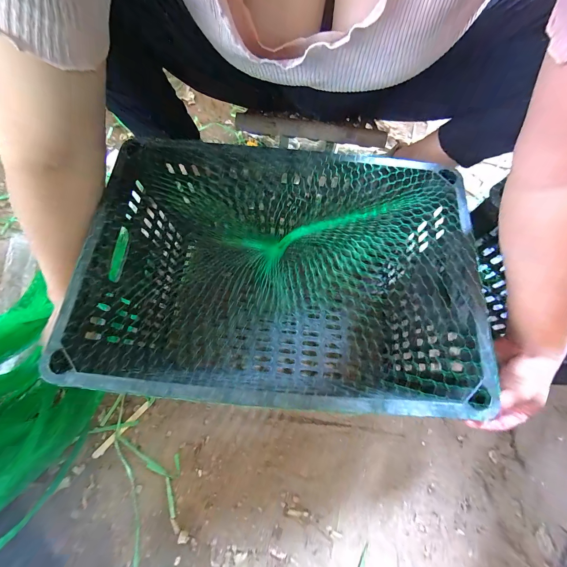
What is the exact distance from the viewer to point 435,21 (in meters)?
0.17

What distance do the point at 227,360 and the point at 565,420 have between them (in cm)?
61.0

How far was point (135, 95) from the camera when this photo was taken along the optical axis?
0.33 m

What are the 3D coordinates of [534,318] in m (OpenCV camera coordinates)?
(0.276, 0.038, 0.277)

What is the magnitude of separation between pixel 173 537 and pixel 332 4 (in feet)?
2.19

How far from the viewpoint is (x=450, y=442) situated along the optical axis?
424mm

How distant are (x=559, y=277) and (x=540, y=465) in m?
0.38

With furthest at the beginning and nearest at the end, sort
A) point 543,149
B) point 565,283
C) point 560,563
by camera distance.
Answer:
1. point 560,563
2. point 565,283
3. point 543,149

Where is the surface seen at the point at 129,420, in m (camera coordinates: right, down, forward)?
(-0.261, 0.231, 0.426)

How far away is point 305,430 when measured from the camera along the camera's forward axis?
0.42 meters

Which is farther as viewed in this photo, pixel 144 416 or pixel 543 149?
pixel 144 416

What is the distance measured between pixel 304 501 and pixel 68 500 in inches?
14.36

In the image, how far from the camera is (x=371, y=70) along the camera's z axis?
0.22 m

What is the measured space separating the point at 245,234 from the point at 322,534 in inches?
19.57

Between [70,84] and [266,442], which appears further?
[266,442]

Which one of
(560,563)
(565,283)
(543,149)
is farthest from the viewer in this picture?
(560,563)

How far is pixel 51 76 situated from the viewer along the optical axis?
198 millimetres

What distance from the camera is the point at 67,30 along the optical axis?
164 millimetres

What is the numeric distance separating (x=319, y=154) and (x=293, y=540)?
21.58 inches

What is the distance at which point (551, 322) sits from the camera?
10.60 inches

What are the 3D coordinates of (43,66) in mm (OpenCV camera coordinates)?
(-182, -165, 192)

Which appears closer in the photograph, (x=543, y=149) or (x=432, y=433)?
(x=543, y=149)

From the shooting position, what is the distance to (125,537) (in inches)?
14.75
